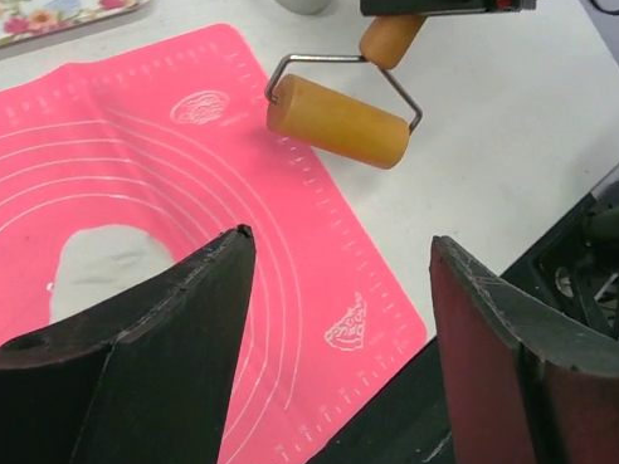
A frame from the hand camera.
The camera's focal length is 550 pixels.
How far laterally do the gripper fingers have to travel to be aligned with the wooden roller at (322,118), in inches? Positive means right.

-0.8

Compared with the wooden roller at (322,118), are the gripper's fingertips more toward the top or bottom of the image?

bottom

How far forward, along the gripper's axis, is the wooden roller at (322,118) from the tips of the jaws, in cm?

17.4

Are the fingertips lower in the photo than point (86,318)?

no

